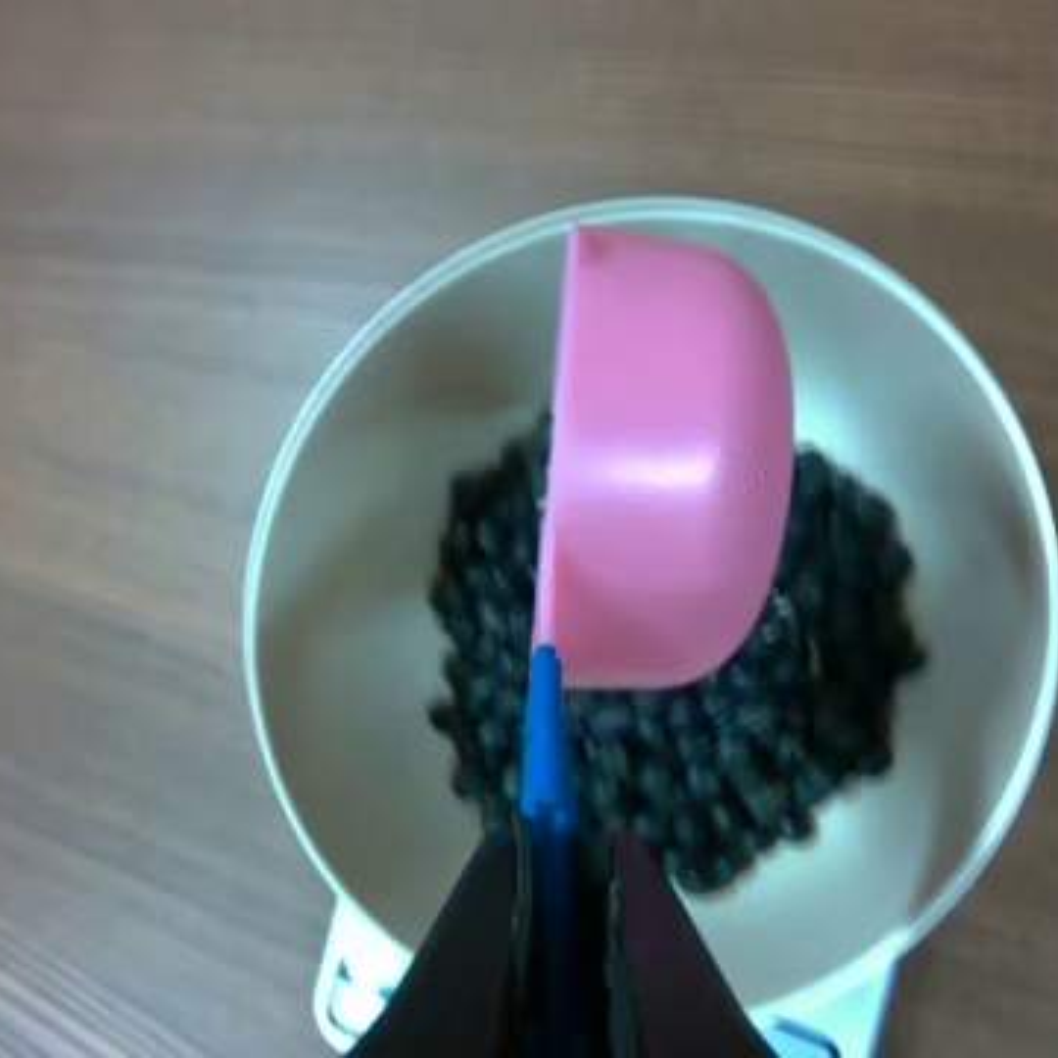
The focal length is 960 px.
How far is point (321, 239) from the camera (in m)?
0.364
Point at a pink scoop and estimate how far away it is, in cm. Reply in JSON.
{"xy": [674, 392], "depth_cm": 12.8}
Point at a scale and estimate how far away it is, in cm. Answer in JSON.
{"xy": [360, 968], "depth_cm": 28.0}
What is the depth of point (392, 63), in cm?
37.1
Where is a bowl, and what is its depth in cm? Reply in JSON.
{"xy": [433, 392], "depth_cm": 24.2}
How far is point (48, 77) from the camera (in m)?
0.434
